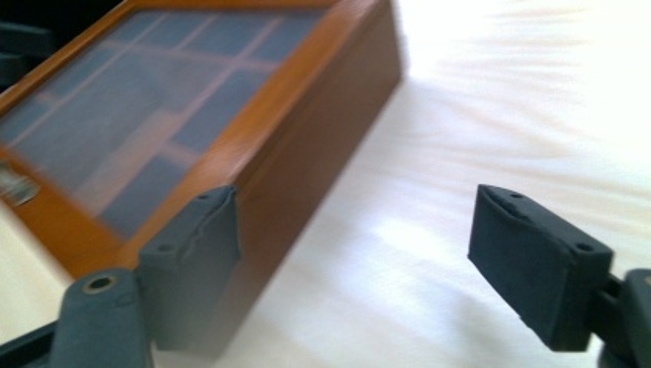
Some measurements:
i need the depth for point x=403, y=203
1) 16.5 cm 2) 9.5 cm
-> 1) 16.5 cm
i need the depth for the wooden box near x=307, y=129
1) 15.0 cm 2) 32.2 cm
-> 1) 15.0 cm
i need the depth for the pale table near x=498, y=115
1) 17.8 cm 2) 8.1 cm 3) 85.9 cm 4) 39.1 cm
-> 1) 17.8 cm
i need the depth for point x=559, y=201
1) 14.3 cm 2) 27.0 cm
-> 1) 14.3 cm
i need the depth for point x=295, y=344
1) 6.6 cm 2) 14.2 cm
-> 2) 14.2 cm
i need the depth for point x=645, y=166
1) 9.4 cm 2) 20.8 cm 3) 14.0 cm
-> 3) 14.0 cm
